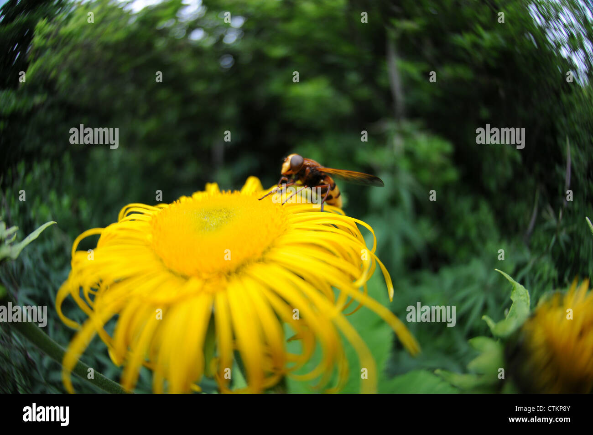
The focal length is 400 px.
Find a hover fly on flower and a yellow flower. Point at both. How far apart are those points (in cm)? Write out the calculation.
Hover fly on flower: pixel (320, 178), depth ≈ 9.7 cm
Yellow flower: pixel (225, 290), depth ≈ 6.5 cm
Offset in the image plane ≈ 2.7 cm
Depth offset = 9.7 - 6.5 = 3.2 cm
Straight-line distance = sqrt(offset in the image plane^2 + depth offset^2) = sqrt(2.7^2 + 3.2^2) = 4.2 cm
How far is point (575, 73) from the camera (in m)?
0.076
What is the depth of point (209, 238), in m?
0.070
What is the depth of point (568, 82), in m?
0.076
